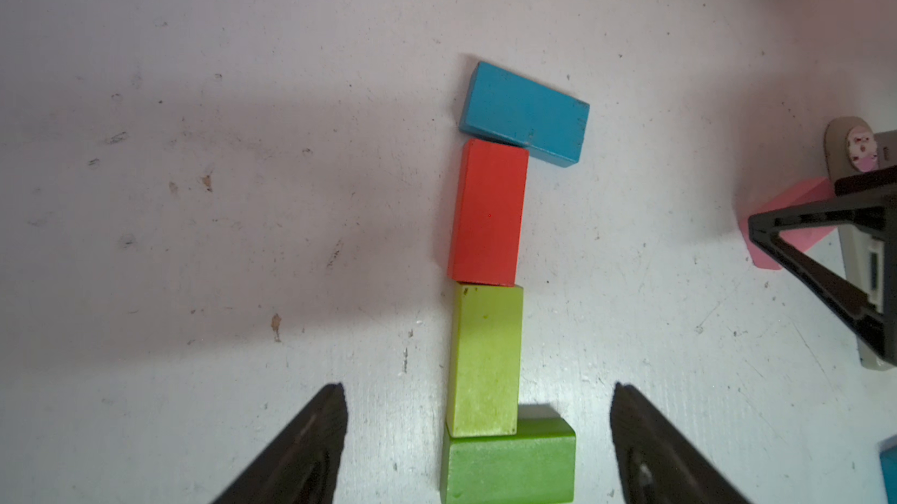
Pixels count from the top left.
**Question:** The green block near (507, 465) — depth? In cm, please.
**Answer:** 16

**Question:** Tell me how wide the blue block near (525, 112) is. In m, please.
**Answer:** 0.03

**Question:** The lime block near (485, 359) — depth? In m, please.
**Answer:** 0.16

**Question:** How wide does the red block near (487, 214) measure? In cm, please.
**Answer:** 3

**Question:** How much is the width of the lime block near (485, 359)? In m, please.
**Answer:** 0.03

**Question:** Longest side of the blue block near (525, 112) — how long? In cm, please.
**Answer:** 6

